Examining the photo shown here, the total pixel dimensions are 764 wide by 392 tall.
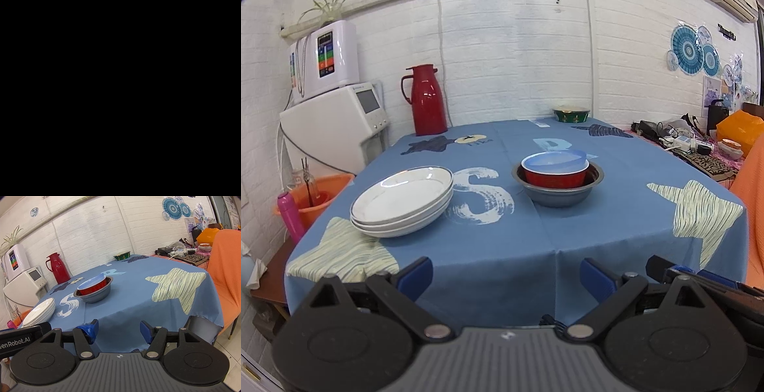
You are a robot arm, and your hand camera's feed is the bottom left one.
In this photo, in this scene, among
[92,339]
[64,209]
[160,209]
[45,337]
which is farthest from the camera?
[160,209]

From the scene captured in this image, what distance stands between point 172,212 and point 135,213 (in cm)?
51.4

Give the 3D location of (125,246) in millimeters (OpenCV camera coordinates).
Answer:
(55, -473, 1054)

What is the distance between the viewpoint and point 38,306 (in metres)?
0.413

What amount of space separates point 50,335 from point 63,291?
2.153 feet

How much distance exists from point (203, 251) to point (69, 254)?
1.272 m

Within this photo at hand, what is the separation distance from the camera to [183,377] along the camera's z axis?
0.035m

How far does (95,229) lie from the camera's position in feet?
3.047

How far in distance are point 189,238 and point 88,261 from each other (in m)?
1.306

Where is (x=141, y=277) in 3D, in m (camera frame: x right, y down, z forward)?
(0.079, -0.063, 0.425)

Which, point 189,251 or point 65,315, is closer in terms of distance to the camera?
point 65,315

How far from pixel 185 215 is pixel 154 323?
1540 millimetres

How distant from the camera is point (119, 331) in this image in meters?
0.283

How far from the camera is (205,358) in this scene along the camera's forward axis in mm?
42

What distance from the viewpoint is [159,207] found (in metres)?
0.947

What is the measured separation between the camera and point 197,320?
1.346 feet

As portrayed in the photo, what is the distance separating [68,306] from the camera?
1.315 feet

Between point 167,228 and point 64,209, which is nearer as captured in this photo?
point 64,209

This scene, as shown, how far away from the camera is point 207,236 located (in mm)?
836

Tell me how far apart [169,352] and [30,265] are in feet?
4.309

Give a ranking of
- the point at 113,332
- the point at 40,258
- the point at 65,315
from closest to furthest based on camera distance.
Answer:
the point at 113,332 < the point at 65,315 < the point at 40,258

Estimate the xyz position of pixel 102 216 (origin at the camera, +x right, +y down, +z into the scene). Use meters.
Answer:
(-0.171, -0.752, 0.890)

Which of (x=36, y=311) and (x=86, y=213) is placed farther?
(x=86, y=213)
